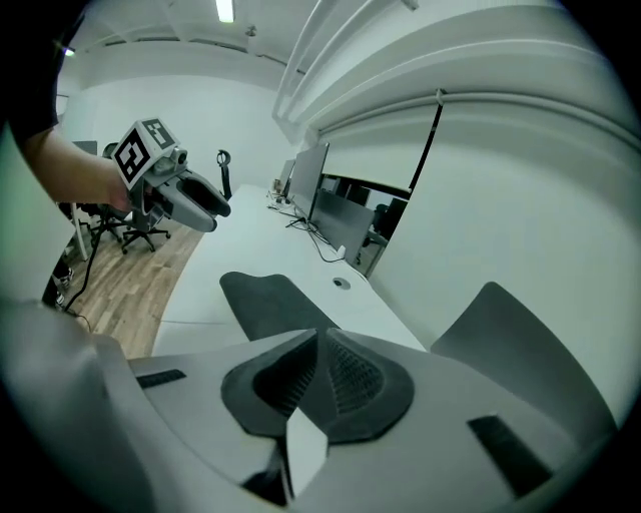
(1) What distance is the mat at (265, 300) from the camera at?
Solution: 340 millimetres
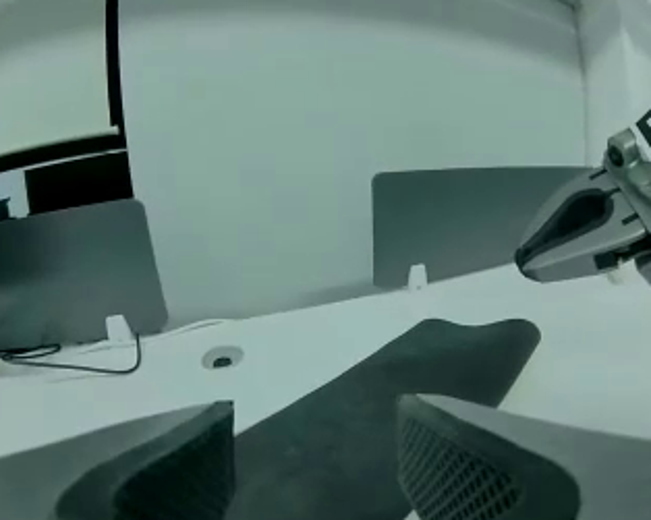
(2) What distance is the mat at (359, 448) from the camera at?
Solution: 295 millimetres
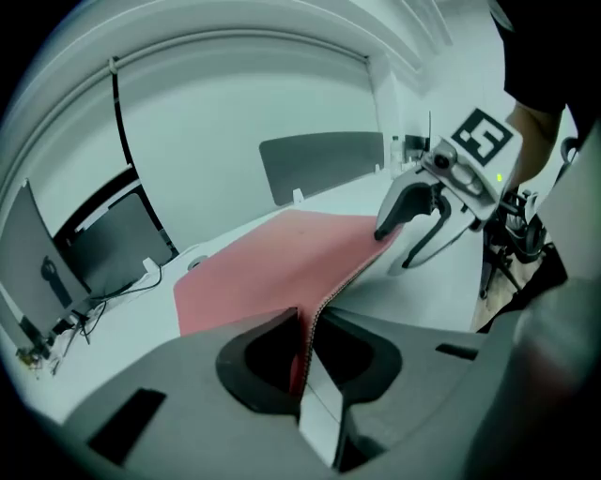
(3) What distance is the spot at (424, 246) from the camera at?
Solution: 135 millimetres
